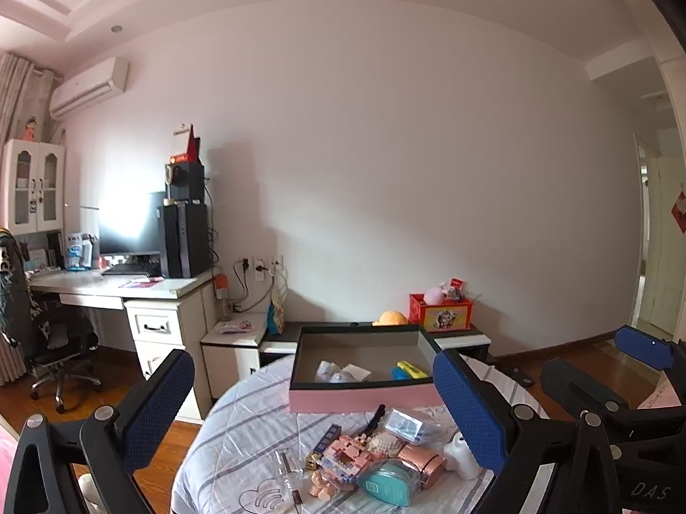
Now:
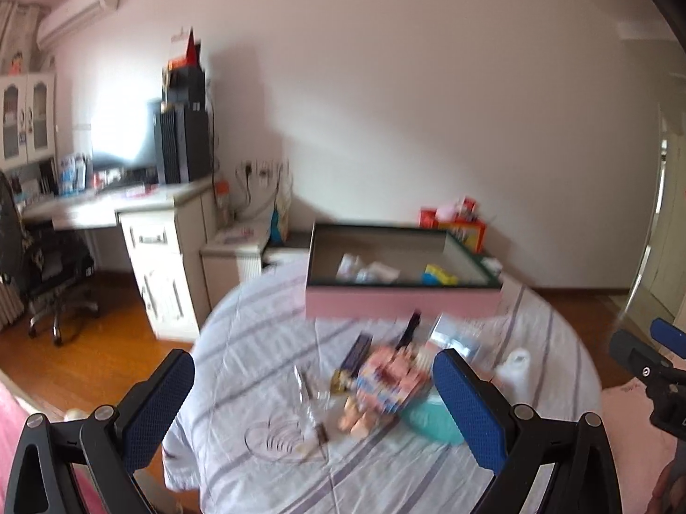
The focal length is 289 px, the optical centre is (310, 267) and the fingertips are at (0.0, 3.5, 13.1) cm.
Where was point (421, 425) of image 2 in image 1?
[374, 492]
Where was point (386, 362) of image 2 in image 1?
[343, 447]
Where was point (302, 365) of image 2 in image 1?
[283, 449]
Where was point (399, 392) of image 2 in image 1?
[352, 468]
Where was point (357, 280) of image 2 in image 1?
[333, 380]
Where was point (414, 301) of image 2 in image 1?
[381, 395]
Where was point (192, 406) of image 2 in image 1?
[198, 475]
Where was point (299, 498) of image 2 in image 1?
out of view
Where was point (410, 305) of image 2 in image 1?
[377, 399]
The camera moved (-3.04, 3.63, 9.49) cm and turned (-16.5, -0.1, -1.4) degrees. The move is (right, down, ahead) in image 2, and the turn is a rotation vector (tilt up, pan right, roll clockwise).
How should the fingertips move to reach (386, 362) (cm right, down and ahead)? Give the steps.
Same point in image 1: (343, 447)
Lens distortion: large, but it mostly cancels out here
Corrected for the turn = (343, 447) rotated by (16.5, 0.1, 1.4) degrees = (337, 347)
Parallax in x = 337 − 386 = -49 px
Pixels from centre = 337 − 310 = 27 px
Depth = (focal length × move right − pixels from centre × move ahead) ÷ parallax = (289 × (-3.04) − 27 × 9.49) ÷ (-49) = (-878.56 − 256.23) ÷ (-49) = -1134.79 ÷ (-49) = 23.2 cm
Right of the camera ≈ 6.5 cm
Down from the camera ≈ 8.2 cm
Offset = (right, down, depth) − fingertips = (6.5, 8.2, 23.2) − (0.0, 3.5, 13.1) = (6.5, 4.7, 10.1) cm
Would the fingertips close on that exact spot? no
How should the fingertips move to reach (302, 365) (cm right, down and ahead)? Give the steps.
Same point in image 1: (283, 449)
Lens distortion: too large to triangulate
Estimated depth ≈ 29.9 cm
Right of the camera ≈ -0.9 cm
Down from the camera ≈ 10.5 cm
Offset = (right, down, depth) − fingertips = (-0.9, 10.5, 29.9) − (0.0, 3.5, 13.1) = (-0.9, 7.0, 16.8) cm
Would the fingertips close on that exact spot? no
